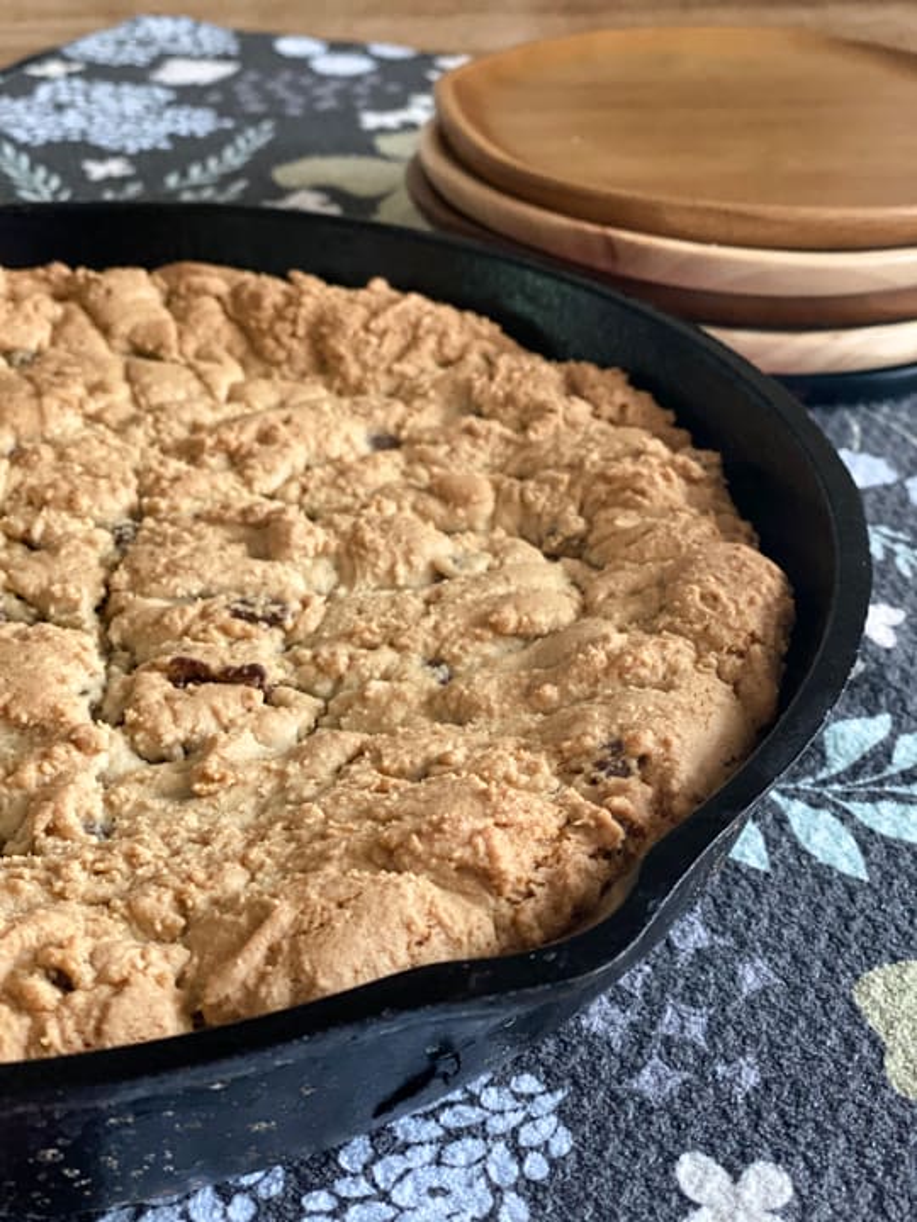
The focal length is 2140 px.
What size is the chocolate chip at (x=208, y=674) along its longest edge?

2.2cm

